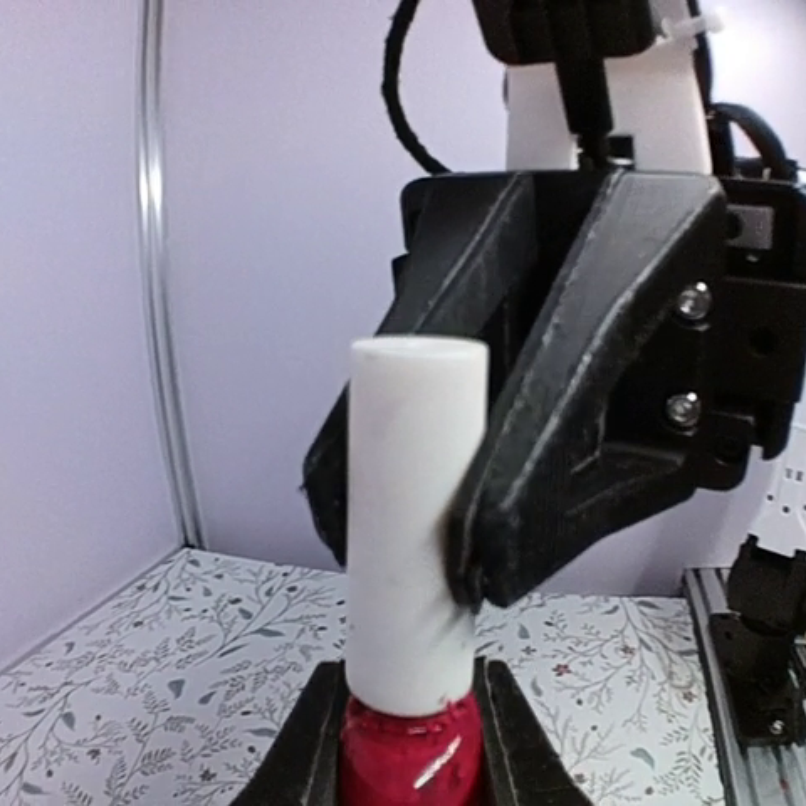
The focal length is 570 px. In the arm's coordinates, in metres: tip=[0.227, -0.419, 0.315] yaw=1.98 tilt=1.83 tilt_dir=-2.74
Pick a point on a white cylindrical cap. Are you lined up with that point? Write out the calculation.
White cylindrical cap: pixel (418, 387)
Going straight down, the gripper lands at: (409, 685)
Offset right in the picture ≈ 0.004 m
Offset up in the picture ≈ -0.027 m, ignoring height (the point only appears above the landing spot because of the viewpoint)
Picture right, in the arm's axes = (cos(yaw), sin(yaw)) = (cos(1.98), sin(1.98)) = (-0.398, 0.917)
Picture up, in the arm's axes = (-sin(yaw), cos(yaw)) = (-0.917, -0.398)
Move = offset right × picture right + offset up × picture up = 0.004 × (-0.398, 0.917) + (-0.027) × (-0.917, -0.398) = (0.023, 0.014) m
Target = tip + move = (0.227, -0.419) + (0.023, 0.014) = (0.250, -0.405) m
Length of the move = √(0.023² + 0.014²) = 0.027 m
Lined up (within 0.02 m)? 0.027 ≥ 0.02, so no
